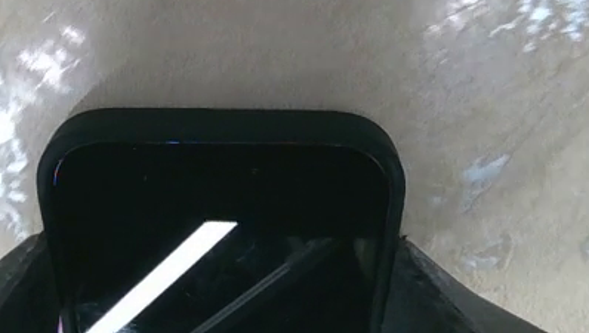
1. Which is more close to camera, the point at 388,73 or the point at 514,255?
The point at 388,73.
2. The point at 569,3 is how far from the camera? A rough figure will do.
13 cm.
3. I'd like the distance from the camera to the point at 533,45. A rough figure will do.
13 cm.
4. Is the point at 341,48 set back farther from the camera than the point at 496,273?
No.
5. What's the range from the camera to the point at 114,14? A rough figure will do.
12 cm.
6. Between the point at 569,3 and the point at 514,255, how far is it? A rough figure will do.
6 cm.
